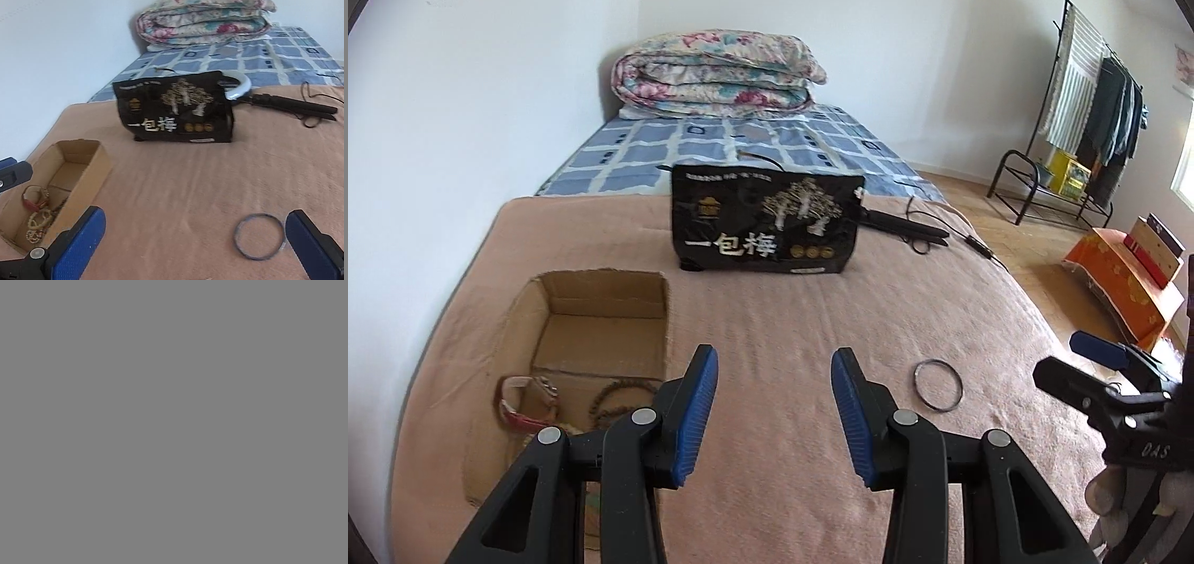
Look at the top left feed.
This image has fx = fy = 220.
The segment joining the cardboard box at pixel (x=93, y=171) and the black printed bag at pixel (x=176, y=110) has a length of 7.7 in.
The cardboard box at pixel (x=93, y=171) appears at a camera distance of 14.8 in.
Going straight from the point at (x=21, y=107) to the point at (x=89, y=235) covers 26.4 in.
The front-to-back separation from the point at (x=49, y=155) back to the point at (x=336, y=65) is 6.6 in.
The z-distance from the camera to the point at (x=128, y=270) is 10.3 in.
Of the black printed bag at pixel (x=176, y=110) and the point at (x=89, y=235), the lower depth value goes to the point at (x=89, y=235).
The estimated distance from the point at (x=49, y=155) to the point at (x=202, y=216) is 14.9 in.
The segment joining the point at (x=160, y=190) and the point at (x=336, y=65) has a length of 31.4 in.
